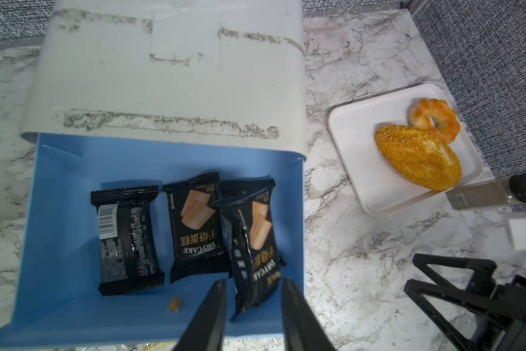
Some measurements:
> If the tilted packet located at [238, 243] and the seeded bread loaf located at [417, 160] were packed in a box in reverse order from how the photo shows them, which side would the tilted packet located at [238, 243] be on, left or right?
right
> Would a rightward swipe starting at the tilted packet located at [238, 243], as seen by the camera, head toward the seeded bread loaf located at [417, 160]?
yes
